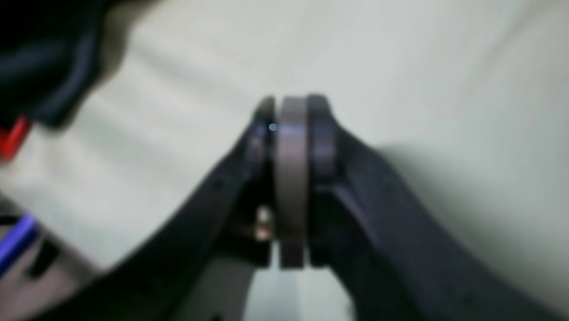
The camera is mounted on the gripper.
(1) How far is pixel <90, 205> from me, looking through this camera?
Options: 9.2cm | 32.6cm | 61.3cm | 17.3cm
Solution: 17.3cm
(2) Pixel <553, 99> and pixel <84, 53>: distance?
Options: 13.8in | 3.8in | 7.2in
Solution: 7.2in
